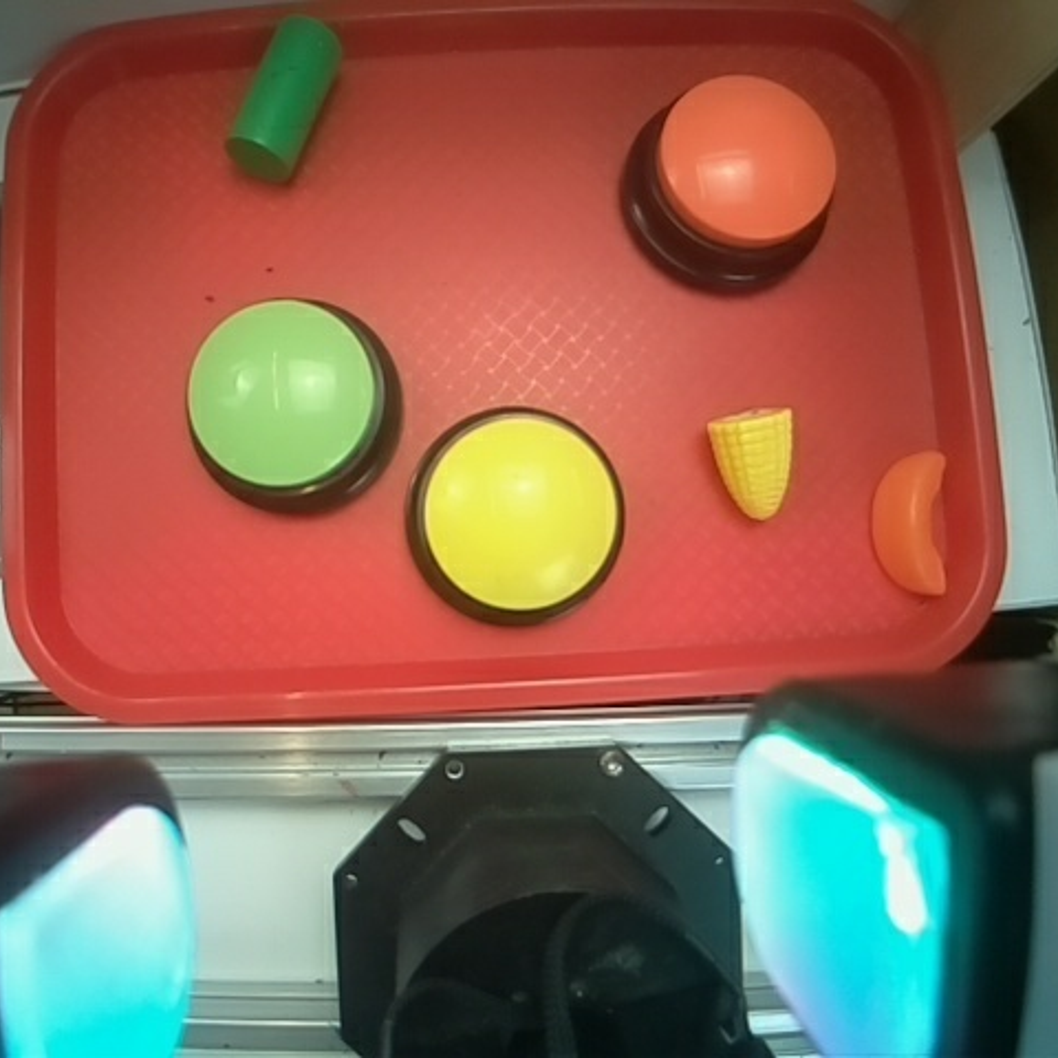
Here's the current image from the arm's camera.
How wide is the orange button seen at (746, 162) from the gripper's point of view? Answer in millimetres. about 75 mm
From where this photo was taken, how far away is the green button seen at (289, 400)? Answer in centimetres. about 28.3 cm
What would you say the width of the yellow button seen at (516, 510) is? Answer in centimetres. about 8.5 cm
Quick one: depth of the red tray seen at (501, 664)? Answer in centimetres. about 30.4 cm
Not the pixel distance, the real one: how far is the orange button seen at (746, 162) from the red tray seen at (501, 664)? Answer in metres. about 0.227 m
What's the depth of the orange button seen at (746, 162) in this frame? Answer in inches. about 11.2 in
